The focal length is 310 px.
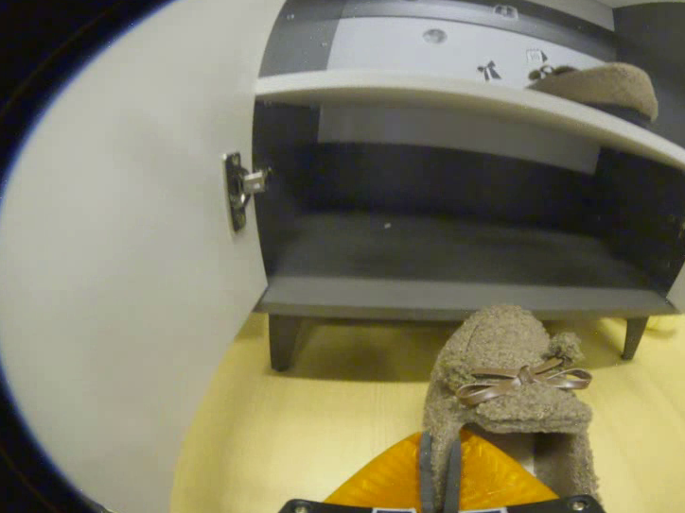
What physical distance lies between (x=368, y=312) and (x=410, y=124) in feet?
1.090

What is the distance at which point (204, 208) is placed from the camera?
0.156m

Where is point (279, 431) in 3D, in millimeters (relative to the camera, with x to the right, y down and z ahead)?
(-69, 171, 227)

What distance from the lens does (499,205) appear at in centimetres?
44.2

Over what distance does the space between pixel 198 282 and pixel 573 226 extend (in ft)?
1.848

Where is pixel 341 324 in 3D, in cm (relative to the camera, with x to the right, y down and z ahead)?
(-0.4, 9.3, 36.1)

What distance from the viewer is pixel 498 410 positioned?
10.3 centimetres

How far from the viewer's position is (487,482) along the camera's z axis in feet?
0.228

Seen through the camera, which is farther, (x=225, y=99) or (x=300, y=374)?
(x=300, y=374)

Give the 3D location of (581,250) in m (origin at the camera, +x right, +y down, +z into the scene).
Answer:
(0.300, -0.016, 0.299)

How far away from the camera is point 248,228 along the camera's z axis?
210 millimetres

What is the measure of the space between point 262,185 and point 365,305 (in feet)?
0.402

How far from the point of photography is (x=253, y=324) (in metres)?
0.378

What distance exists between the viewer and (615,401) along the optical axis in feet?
0.591

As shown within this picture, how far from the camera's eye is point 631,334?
22.4 cm

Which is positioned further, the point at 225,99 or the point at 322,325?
the point at 322,325

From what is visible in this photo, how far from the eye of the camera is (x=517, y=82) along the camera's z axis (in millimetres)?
351

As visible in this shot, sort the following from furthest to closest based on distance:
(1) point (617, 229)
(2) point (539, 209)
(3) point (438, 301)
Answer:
(2) point (539, 209)
(1) point (617, 229)
(3) point (438, 301)

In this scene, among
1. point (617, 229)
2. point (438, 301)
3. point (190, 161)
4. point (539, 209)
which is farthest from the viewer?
point (539, 209)

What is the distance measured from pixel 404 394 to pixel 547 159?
45.0 centimetres

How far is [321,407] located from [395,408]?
0.227 feet

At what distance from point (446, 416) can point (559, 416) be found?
54mm

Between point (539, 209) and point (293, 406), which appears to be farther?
point (539, 209)
